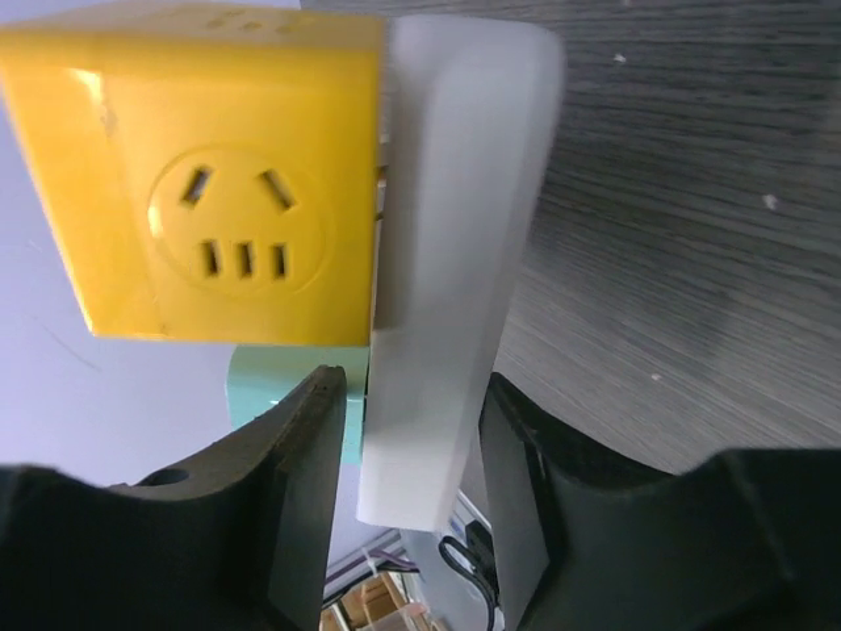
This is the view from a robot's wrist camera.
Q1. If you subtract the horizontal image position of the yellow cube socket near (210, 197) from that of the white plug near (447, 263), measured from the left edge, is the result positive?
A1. yes

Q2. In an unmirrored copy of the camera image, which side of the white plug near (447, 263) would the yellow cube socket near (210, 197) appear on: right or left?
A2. left

